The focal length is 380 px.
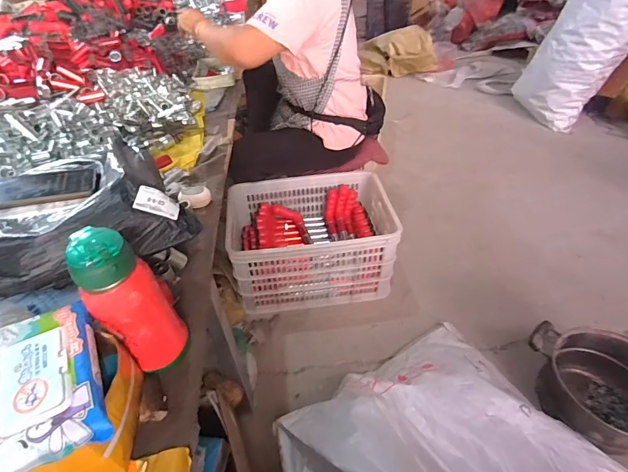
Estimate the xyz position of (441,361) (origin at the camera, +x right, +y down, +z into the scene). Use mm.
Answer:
(344, 342, 1053)

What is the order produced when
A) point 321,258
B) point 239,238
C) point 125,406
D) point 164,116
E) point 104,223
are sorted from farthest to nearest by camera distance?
1. point 239,238
2. point 321,258
3. point 164,116
4. point 104,223
5. point 125,406

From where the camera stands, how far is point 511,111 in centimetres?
247.6

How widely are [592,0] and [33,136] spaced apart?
8.228 feet

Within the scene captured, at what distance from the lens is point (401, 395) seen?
36.84 inches

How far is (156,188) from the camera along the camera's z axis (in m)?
0.522

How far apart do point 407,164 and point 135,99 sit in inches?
53.14

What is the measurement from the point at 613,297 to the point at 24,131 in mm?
1898

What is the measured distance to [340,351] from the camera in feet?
3.938

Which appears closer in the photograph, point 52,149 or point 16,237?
point 16,237

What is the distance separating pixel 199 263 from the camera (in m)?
0.639

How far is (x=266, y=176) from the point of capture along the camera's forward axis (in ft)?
4.526

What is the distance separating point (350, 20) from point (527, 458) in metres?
1.256

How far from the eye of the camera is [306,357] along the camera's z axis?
1185 mm

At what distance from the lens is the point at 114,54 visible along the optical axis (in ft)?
3.464

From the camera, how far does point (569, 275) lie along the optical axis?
1.440 metres

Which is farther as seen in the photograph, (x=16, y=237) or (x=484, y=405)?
(x=484, y=405)

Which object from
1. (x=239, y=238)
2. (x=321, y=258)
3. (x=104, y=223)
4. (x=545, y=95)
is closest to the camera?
(x=104, y=223)

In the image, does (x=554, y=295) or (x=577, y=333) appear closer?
(x=577, y=333)

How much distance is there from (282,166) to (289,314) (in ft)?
1.734

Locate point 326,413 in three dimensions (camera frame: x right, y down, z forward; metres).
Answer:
(0.024, 0.390, 0.837)

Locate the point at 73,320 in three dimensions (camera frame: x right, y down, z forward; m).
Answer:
(-0.264, 0.093, 0.400)

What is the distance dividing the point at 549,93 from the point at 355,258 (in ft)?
6.063
